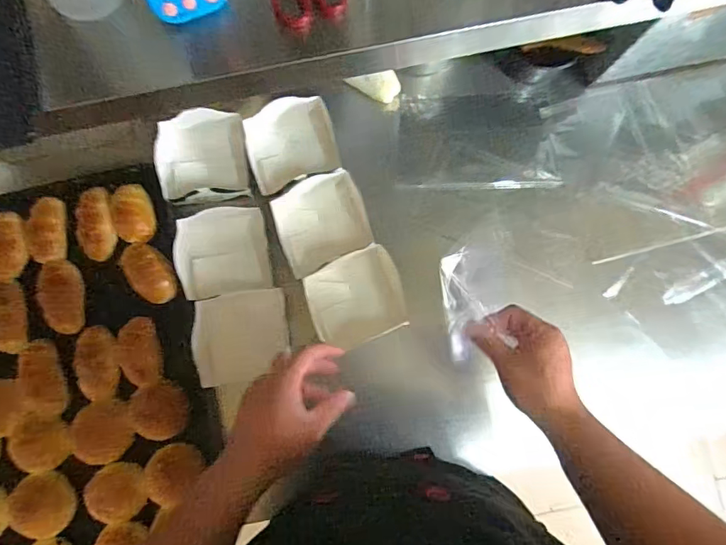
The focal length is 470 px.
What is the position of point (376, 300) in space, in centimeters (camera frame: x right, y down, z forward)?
(1.8, 4.2, 69.5)

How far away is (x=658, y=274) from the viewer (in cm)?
72.4

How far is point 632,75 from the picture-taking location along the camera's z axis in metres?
0.703

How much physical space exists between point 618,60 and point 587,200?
20.2 cm

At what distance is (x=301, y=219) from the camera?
67.6 cm

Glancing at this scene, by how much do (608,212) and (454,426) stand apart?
0.403 meters

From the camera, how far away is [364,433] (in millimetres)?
689

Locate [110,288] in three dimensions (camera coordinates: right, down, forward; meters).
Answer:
(-0.375, 0.023, 0.679)

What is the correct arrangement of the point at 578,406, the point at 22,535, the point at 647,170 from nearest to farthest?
1. the point at 578,406
2. the point at 22,535
3. the point at 647,170

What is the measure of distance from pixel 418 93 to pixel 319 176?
0.718 feet

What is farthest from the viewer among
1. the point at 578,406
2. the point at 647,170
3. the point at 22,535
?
the point at 647,170

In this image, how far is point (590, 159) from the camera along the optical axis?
74.0 centimetres

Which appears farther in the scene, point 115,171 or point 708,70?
point 708,70

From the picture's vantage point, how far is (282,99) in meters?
0.703

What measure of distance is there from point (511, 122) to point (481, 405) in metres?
0.445

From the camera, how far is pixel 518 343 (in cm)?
50.1

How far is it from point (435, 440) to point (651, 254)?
42.8 centimetres

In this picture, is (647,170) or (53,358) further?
(647,170)

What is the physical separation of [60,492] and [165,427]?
0.527 ft

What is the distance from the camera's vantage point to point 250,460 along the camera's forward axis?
428 mm

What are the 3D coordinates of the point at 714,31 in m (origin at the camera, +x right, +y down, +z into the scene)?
(0.460, -0.317, 0.634)

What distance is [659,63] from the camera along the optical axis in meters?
0.684

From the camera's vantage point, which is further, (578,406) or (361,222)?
(361,222)
